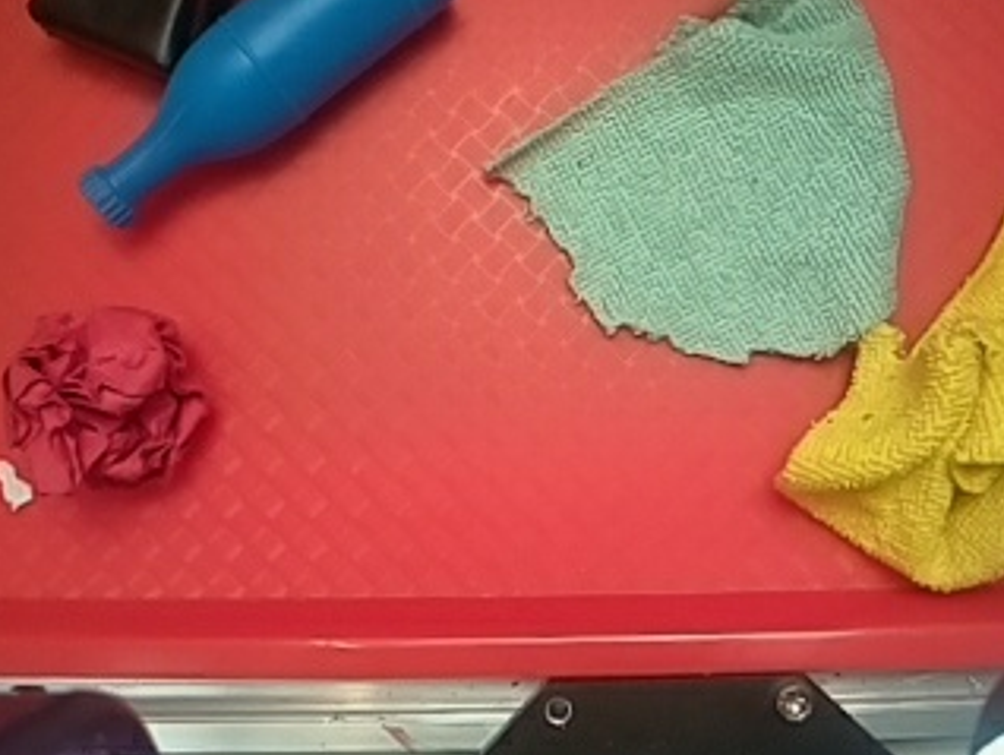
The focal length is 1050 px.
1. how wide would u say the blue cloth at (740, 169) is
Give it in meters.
Just about 0.10 m.
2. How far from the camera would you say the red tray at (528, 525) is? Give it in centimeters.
Roughly 28 cm from the viewpoint.
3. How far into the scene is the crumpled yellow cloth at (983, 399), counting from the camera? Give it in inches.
The depth is 10 in.
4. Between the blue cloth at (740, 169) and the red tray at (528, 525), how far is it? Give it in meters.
Approximately 0.11 m.
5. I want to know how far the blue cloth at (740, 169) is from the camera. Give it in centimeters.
It's about 27 cm away.
